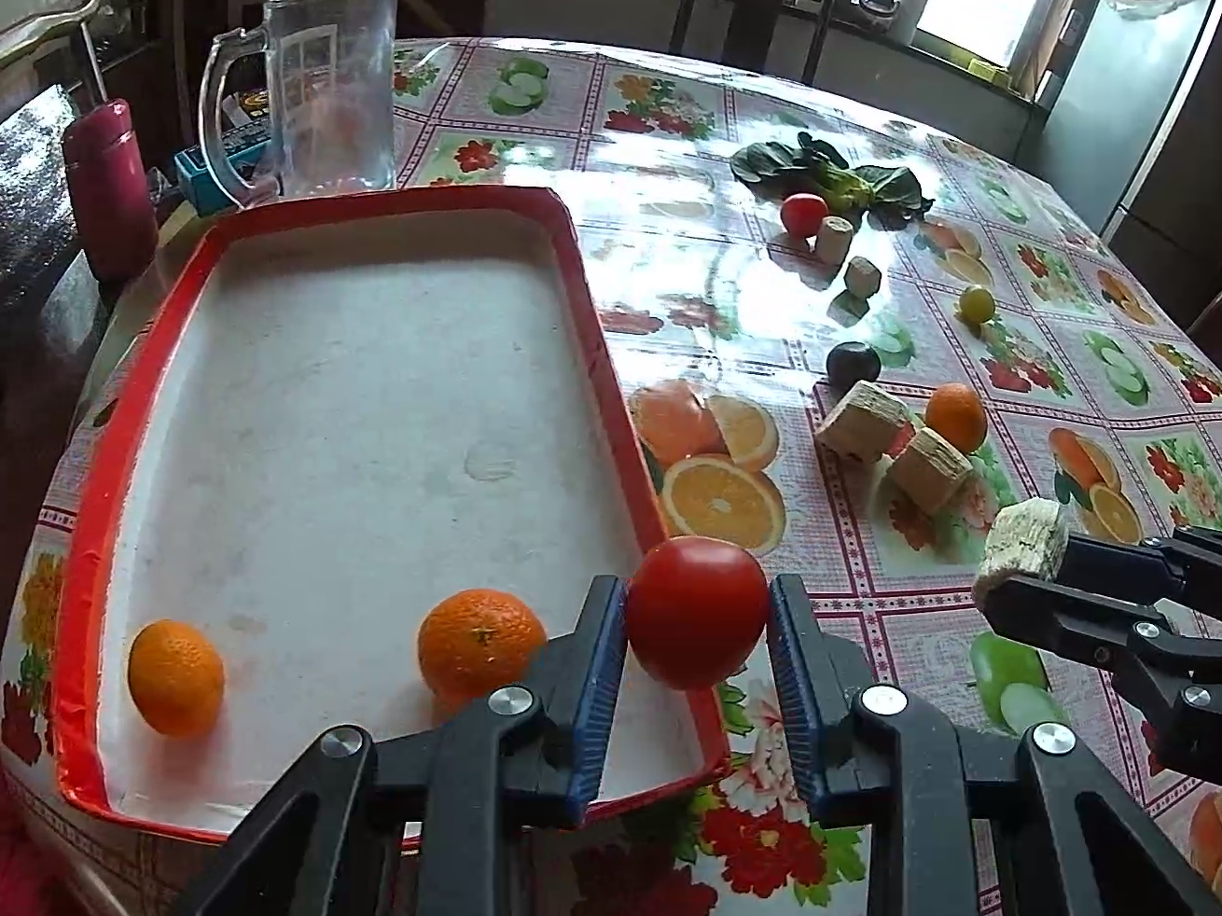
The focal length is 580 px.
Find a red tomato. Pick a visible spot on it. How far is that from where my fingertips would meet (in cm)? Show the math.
Where the fingertips would meet: pixel (693, 592), depth: about 13.1 cm
Red tomato: pixel (700, 595), depth: about 11.2 cm
Forward = object depth - fingertip depth = 11.2 - 13.1 = -1.9 cm
Right of the fingertips: about 0.1 cm
Down from the fingertips: about -0.4 cm
Total distance = sqrt(forward^2 + right^2 + down^2) = sqrt((-1.9)^2 + 0.1^2 + (-0.4)^2) = 1.9 cm
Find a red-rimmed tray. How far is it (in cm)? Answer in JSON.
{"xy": [367, 414], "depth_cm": 20.4}
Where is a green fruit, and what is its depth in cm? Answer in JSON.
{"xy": [1000, 662], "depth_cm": 19.5}
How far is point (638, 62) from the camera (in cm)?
45.6
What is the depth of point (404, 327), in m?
0.238
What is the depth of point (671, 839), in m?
0.135
